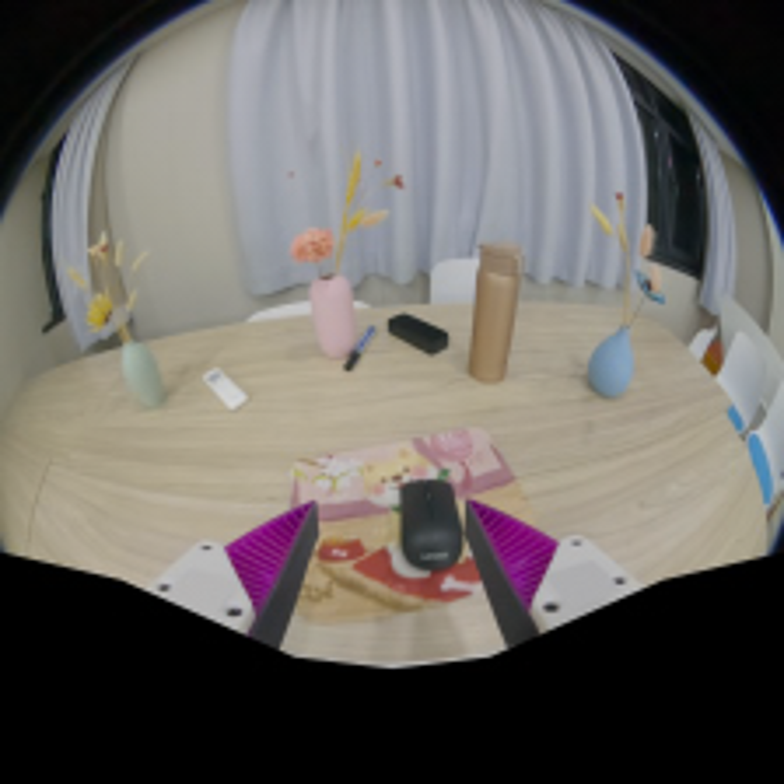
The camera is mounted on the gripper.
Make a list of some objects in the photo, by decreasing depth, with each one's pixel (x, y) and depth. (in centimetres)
white chair: [453, 281], 99.8 cm
white remote control: [218, 379], 49.1 cm
pink vase: [330, 295], 45.9 cm
blue vase: [610, 369], 39.2 cm
blue vase: [141, 376], 39.1 cm
artificial flower: [316, 243], 38.3 cm
brown bottle: [498, 274], 36.6 cm
black computer mouse: [428, 526], 25.4 cm
colorful cartoon mouse pad: [362, 600], 23.1 cm

